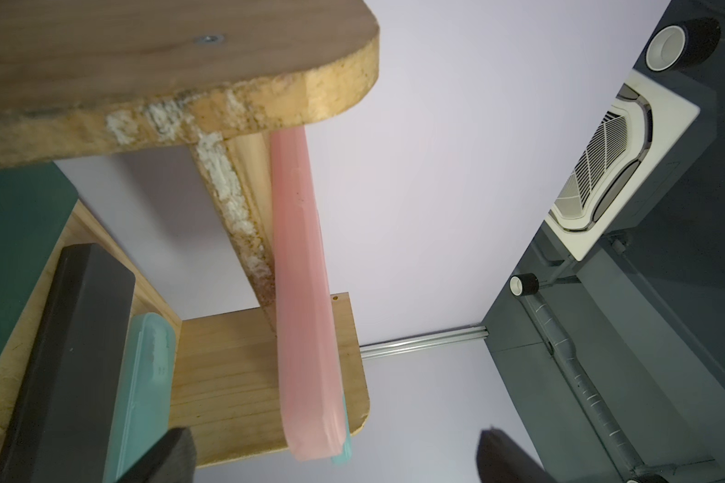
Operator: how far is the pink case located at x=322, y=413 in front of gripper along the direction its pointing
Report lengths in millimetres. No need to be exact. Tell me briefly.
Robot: About 14 mm, forward only.
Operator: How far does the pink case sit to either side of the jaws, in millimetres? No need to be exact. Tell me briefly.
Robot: Close to 9 mm left.
